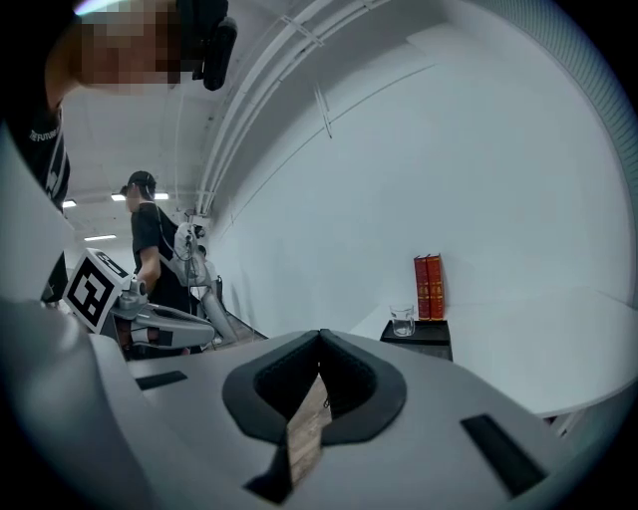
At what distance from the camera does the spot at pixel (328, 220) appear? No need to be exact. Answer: Approximately 42 inches
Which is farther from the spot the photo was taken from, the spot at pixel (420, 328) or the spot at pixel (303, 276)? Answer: The spot at pixel (303, 276)
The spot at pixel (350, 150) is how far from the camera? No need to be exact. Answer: Approximately 35 inches
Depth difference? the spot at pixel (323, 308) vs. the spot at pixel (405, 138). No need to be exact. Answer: Approximately 20 inches
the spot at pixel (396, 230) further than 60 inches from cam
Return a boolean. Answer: False
